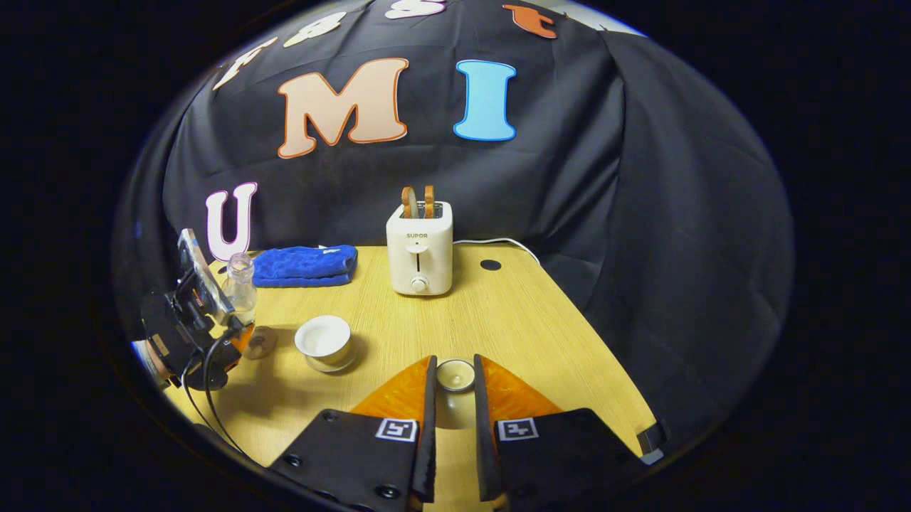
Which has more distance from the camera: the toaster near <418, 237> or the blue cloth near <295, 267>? The blue cloth
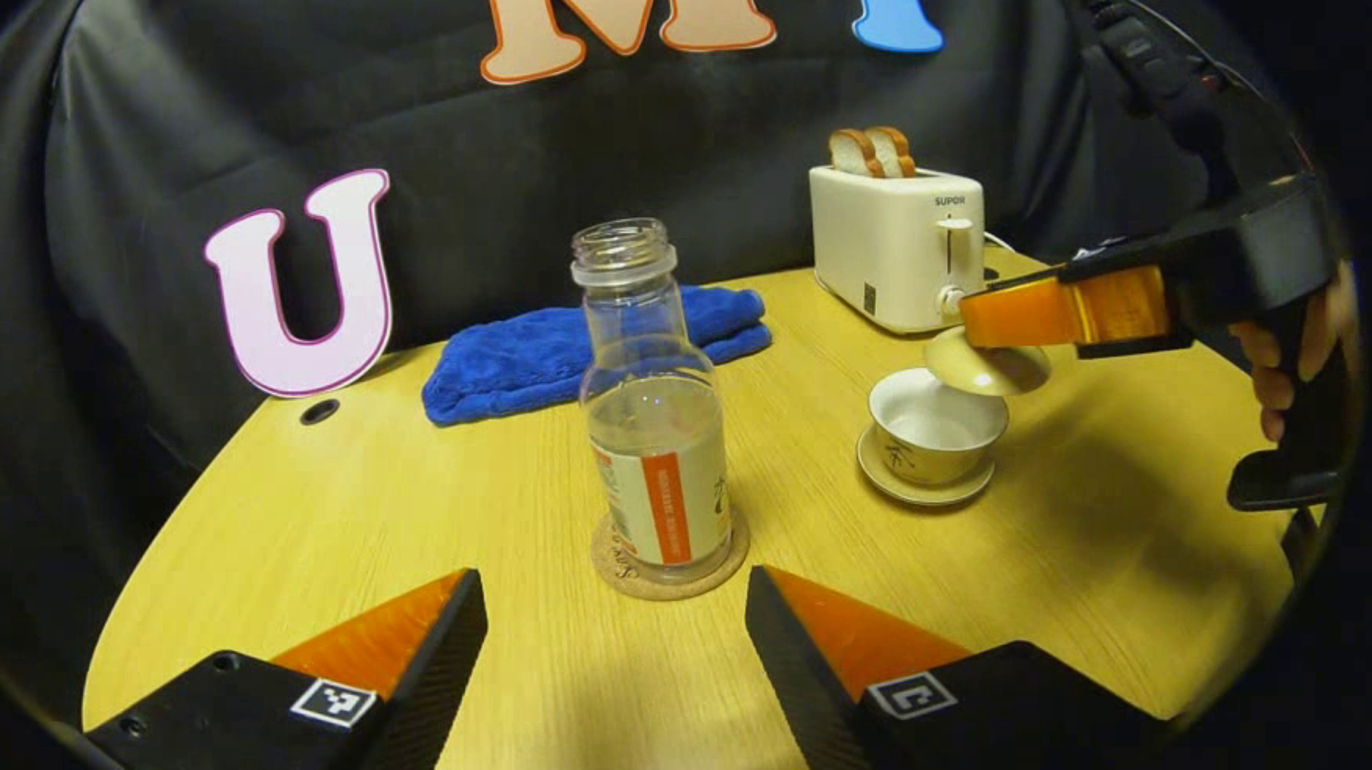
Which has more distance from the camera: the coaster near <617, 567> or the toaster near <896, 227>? The toaster
